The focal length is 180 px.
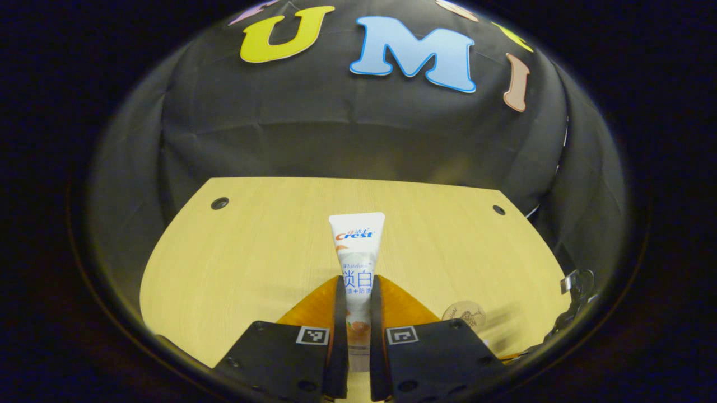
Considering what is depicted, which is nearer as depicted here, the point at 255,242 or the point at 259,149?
the point at 255,242

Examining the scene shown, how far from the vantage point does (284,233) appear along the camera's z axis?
34.1cm

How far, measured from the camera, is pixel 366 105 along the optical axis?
17.90 inches

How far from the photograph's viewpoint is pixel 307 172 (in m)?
0.585

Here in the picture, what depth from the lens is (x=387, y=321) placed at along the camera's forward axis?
0.261 ft

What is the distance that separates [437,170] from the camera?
1.928 ft

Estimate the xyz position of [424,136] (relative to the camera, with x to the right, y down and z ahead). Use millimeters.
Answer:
(215, -246, 510)

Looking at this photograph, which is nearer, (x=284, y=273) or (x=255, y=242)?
(x=284, y=273)

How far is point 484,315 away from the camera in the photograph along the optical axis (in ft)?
0.656

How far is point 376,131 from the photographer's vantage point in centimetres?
50.6

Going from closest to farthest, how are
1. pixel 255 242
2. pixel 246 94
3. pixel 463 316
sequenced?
1. pixel 463 316
2. pixel 255 242
3. pixel 246 94

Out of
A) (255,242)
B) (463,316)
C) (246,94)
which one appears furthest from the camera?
(246,94)

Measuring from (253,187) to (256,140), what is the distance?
0.193m

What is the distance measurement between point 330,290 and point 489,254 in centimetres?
41.1

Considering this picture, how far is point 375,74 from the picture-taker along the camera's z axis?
0.388 m

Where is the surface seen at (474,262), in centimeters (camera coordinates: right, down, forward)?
(26.0, 14.9, 31.5)

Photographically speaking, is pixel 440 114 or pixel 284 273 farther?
pixel 440 114

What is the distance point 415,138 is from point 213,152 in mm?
755

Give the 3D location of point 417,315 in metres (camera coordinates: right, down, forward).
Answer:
(0.036, 0.077, 0.083)

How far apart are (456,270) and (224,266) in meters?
0.455

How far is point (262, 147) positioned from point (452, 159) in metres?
0.671

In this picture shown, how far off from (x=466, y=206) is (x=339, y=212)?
1.332 ft

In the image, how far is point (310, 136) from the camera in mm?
509
